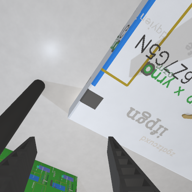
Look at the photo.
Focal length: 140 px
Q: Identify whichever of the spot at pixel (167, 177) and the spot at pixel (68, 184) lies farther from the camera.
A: spot at pixel (167, 177)
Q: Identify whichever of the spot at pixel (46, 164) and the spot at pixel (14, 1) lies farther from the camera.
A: spot at pixel (46, 164)
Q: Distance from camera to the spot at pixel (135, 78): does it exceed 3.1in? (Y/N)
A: Y.
